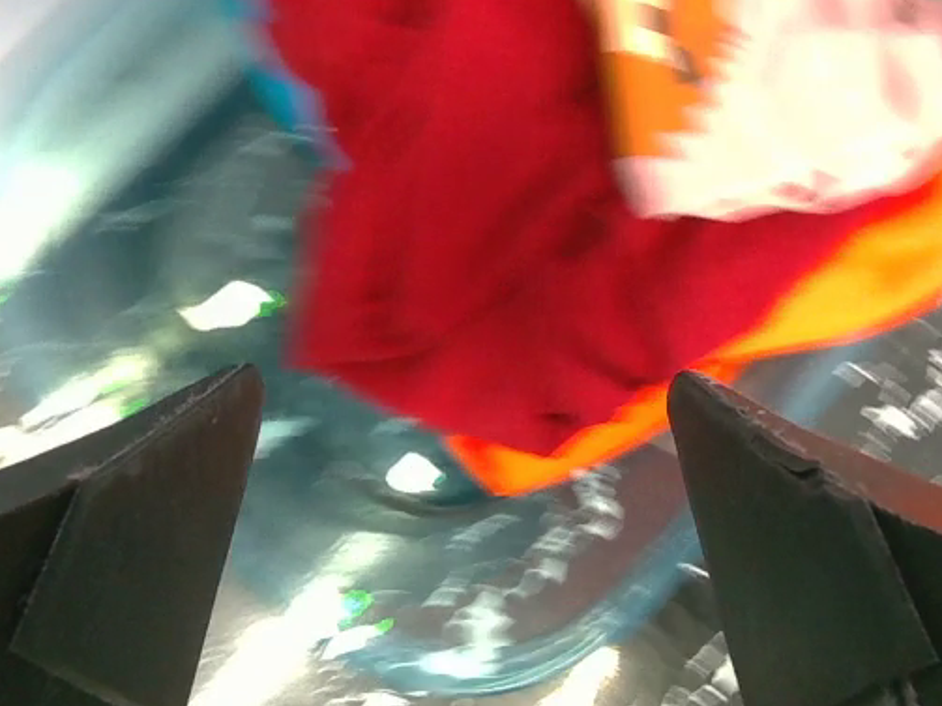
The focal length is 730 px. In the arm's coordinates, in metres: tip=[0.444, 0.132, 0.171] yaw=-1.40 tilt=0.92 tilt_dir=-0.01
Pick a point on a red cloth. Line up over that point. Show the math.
Red cloth: at (485, 291)
Spot straight below the gripper: (409, 363)
Offset right in the picture: about 0.020 m
Offset up in the picture: about 0.023 m
Picture right, in the arm's axes = (cos(yaw), sin(yaw)) = (cos(-1.40), sin(-1.40)) = (0.170, -0.985)
Picture up, in the arm's axes = (-sin(yaw), cos(yaw)) = (0.985, 0.170)
Move = offset right * picture right + offset up * picture up = 0.020 * (0.170, -0.985) + 0.023 * (0.985, 0.170) = (0.026, -0.016) m
New position = tip + move = (0.444, 0.132) + (0.026, -0.016) = (0.470, 0.116) m
Length of the move = sqrt(0.026^2 + (-0.016)^2) = 0.031 m
Lined up before moving (within 0.02 m)? 0.031 >= 0.02, so no
